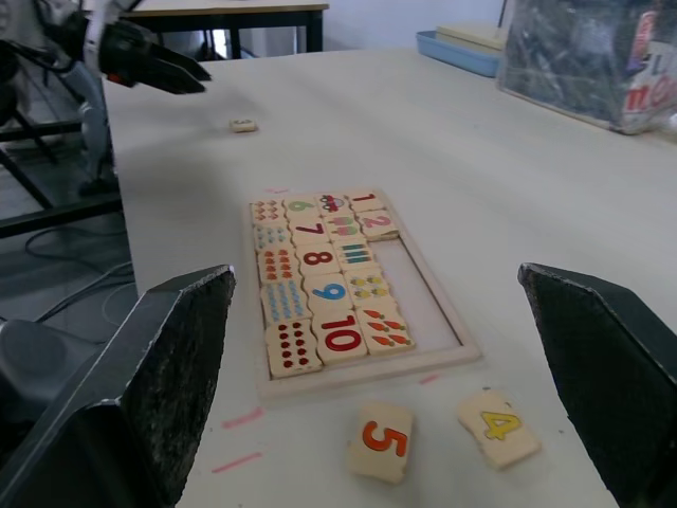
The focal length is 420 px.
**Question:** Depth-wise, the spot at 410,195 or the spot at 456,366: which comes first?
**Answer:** the spot at 456,366

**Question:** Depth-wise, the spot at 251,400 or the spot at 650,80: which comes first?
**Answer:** the spot at 251,400

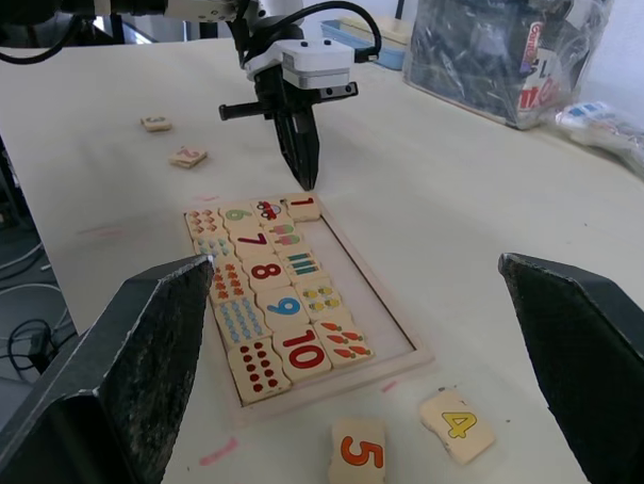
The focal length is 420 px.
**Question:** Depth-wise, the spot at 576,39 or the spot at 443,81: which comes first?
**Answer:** the spot at 576,39

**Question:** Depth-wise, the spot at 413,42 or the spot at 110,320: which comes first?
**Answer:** the spot at 110,320

